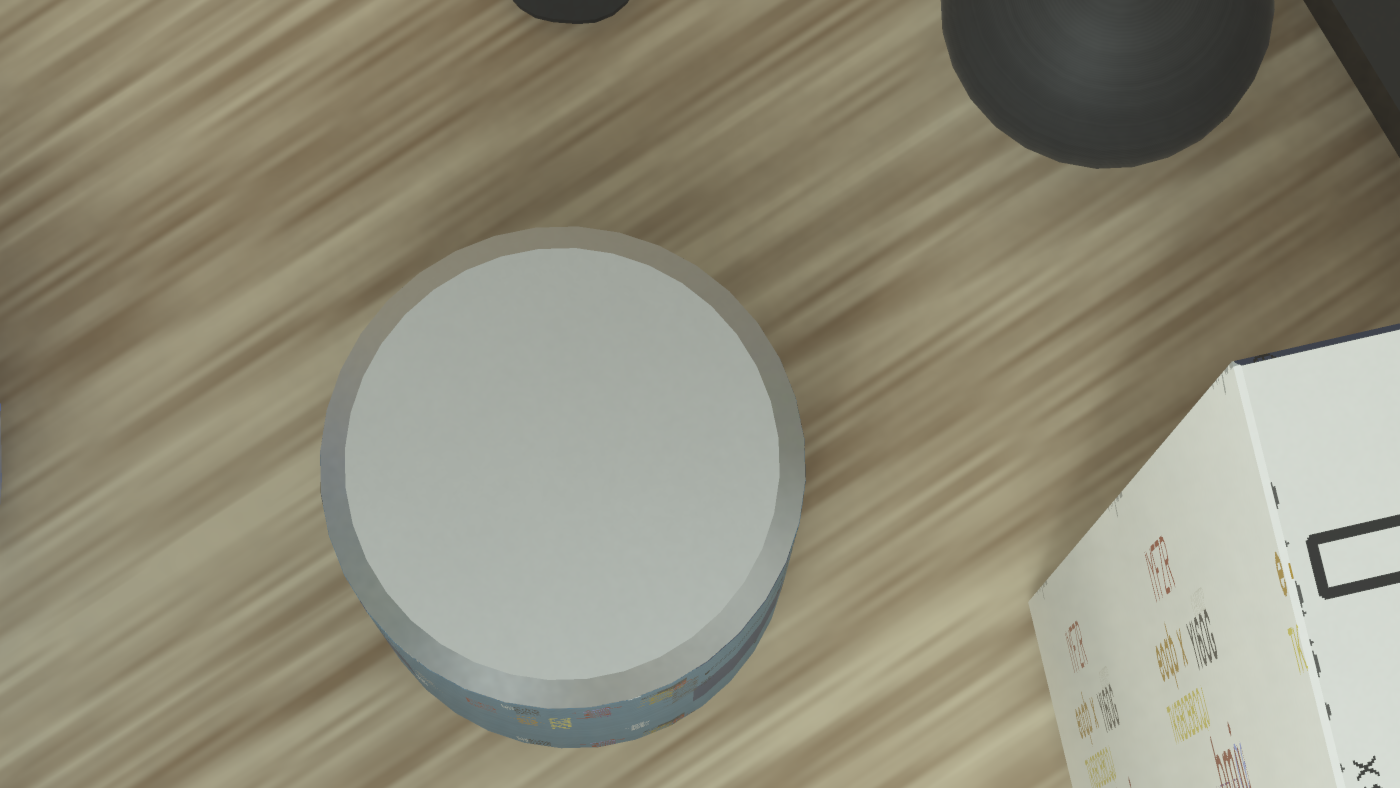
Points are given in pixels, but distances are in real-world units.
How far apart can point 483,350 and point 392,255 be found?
0.116 m

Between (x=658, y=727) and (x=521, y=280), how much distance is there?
117 millimetres

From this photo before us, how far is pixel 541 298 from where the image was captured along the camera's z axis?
2.406 ft

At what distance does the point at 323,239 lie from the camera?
33.30 inches

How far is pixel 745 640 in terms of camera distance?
0.768 metres

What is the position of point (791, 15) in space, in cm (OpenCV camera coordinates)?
(1.6, -6.7, 85.2)

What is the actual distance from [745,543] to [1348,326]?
0.531 ft

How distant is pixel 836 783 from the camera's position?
0.834 metres

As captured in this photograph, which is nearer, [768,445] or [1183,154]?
[768,445]

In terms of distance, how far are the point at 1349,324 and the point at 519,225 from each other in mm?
147

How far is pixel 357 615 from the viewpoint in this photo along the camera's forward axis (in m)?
0.837

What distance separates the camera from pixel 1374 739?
1.745 feet

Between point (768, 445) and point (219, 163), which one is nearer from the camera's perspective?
point (768, 445)

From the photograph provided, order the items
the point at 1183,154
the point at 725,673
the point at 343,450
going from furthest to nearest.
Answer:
1. the point at 1183,154
2. the point at 725,673
3. the point at 343,450

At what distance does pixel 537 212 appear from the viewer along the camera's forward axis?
84.7 centimetres

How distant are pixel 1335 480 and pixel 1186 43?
0.272 meters

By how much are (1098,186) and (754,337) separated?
13.2cm

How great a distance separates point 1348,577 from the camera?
53.4 cm

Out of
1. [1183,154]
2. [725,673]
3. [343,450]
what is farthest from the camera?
[1183,154]

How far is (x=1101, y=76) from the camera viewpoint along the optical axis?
0.799 meters

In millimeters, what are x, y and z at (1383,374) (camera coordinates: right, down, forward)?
(76, -2, 537)

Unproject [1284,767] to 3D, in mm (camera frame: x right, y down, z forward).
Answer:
(69, 44, 569)
